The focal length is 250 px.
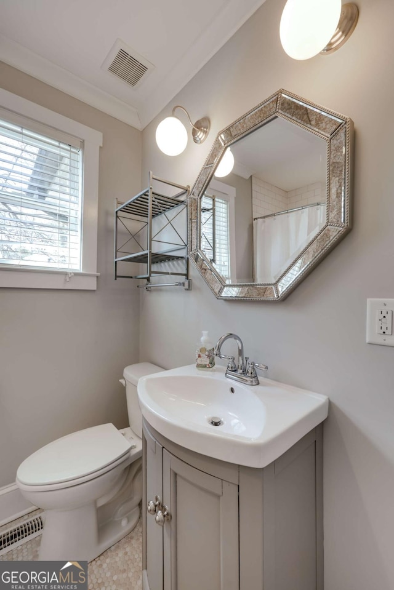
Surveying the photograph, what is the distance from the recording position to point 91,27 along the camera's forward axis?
121cm

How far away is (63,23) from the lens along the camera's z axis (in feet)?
3.93

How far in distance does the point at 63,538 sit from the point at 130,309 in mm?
1175

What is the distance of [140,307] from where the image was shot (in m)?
1.80

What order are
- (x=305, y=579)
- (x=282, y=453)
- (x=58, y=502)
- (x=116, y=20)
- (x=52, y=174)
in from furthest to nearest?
1. (x=52, y=174)
2. (x=116, y=20)
3. (x=58, y=502)
4. (x=305, y=579)
5. (x=282, y=453)

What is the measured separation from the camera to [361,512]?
2.45 ft

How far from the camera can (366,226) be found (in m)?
0.74

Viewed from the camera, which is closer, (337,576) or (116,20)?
(337,576)

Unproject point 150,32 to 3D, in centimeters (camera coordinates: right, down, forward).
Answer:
(-23, -128, 122)

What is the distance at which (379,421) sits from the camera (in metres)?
0.71

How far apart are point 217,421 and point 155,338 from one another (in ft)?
2.75

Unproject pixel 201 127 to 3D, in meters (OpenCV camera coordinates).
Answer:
(0.02, -0.85, 1.27)

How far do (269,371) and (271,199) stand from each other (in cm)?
68

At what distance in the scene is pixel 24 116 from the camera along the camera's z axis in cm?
135

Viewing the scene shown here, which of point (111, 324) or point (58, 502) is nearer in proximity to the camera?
point (58, 502)

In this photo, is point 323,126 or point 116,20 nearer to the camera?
point 323,126

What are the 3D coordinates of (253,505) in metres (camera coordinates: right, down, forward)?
(0.13, 0.49, 0.58)

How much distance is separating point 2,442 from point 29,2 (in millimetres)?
2094

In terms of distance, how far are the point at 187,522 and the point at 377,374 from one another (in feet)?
2.24

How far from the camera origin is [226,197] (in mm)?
1157

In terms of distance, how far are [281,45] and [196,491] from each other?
5.06 feet

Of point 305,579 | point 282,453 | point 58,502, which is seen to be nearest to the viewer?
point 282,453

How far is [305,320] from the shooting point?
0.88 meters
